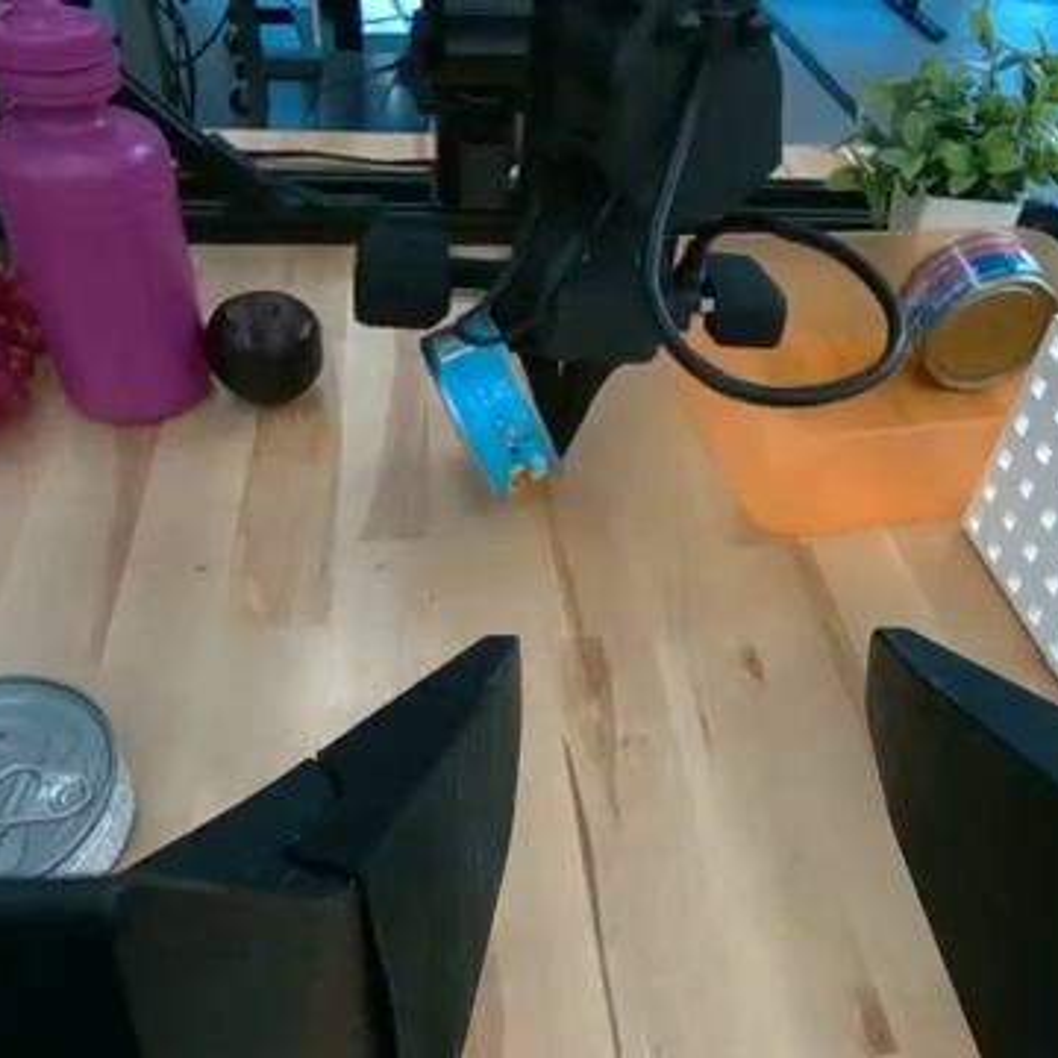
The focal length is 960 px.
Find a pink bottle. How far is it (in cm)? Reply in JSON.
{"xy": [77, 160], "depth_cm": 39.1}
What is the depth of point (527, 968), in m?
0.301
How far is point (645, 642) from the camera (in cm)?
40.5
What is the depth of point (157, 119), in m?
0.550
